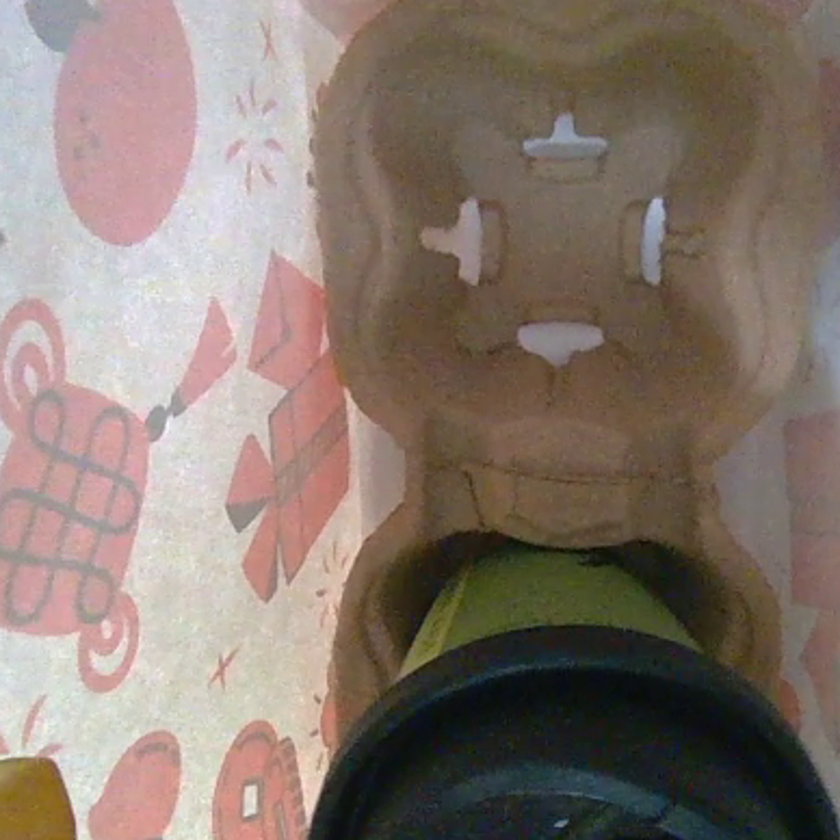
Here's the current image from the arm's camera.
(1) Pulled directly away from the camera, would the takeout coffee at column 572, row 823 lead the way ahead of the cardboard carrier at column 561, row 282?
(A) no
(B) yes
Solution: A
(2) Would it be correct to say the takeout coffee at column 572, row 823 sits farther from the lens than the cardboard carrier at column 561, row 282?
(A) no
(B) yes
Solution: A
